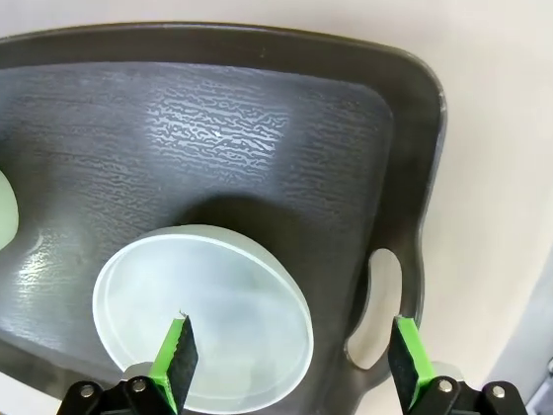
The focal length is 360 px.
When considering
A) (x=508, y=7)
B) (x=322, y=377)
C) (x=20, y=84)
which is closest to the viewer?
(x=508, y=7)

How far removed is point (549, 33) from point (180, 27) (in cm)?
20.1

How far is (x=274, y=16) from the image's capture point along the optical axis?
0.527ft

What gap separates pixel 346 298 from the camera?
0.211 meters

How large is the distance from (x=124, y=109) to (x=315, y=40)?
106mm

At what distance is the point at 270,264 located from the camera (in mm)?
149

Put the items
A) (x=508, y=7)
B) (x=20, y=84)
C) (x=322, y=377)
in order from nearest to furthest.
(x=508, y=7), (x=20, y=84), (x=322, y=377)

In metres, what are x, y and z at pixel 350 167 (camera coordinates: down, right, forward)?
(-0.021, 0.038, 0.183)

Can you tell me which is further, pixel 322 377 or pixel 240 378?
pixel 322 377

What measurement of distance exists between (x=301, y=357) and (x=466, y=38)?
0.603ft

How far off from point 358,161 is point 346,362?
0.431 ft

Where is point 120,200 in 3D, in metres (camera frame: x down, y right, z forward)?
(-0.005, -0.092, 0.199)

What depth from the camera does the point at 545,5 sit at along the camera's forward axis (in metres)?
0.140

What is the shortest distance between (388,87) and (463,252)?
0.363ft

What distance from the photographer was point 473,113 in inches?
6.67

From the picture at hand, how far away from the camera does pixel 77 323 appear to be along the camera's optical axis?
0.233 meters

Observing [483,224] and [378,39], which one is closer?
[378,39]

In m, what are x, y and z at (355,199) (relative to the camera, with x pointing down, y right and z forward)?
(-0.005, 0.042, 0.189)

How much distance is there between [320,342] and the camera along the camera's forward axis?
22.3cm

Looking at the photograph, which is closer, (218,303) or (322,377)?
(218,303)

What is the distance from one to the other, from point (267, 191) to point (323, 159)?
0.034 metres

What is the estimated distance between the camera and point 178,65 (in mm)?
169

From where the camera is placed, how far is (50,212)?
0.206 metres
